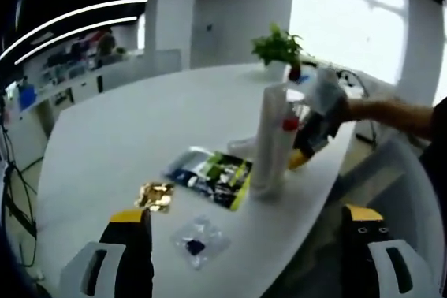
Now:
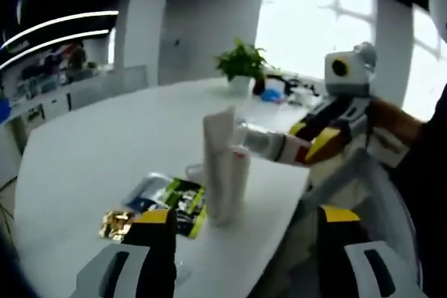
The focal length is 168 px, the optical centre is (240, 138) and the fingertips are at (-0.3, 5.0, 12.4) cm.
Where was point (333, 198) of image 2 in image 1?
[369, 179]
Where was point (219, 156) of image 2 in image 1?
[274, 128]
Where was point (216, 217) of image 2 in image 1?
[261, 190]
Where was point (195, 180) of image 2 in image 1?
[237, 154]
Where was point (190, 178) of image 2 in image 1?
[232, 153]
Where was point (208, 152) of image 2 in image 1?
[264, 124]
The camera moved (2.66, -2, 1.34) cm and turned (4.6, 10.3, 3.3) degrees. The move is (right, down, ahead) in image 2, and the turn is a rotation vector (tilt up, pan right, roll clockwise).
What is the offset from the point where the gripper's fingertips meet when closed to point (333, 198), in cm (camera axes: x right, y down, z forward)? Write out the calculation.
Match in image 1: (369, 179)
Lens distortion: too large to triangulate
Estimated depth ≈ 25.1 cm
Right of the camera ≈ 16.6 cm
Down from the camera ≈ 10.6 cm
Offset = (right, down, depth) − fingertips = (16.6, 10.6, 25.1) − (-0.3, 5.0, 12.4) = (16.9, 5.6, 12.7) cm
Is that point where the fingertips would close? no
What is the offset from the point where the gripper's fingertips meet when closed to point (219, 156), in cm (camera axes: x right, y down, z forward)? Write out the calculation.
Match in image 1: (274, 128)
Lens distortion: small
With the camera's turn undone = (274, 128) rotated by (-4.6, -10.3, -3.3) degrees = (243, 141)
Disparity in x = 243 − 219 = 24 px
Pixels from centre = 243 − 240 = 3 px
Depth = (focal length × move right − pixels from centre × move ahead) / disparity = (168 × 2.66 − 3 × 1.34) / 24 = (446.88 − 4.02) / 24 = 442.86 / 24 = 18.5 cm
Right of the camera = (x − centre x) × depth / focal length = (219 − 240) × 18.5 / 168 = -2.3 cm
Down from the camera = (y − centre y) × depth / focal length = (156 − 138) × 18.5 / 168 = 2.0 cm
Offset = (right, down, depth) − fingertips = (-2.3, 2.0, 18.5) − (-0.3, 5.0, 12.4) = (-2.0, -3.0, 6.1) cm
Is that point where the fingertips would close? no
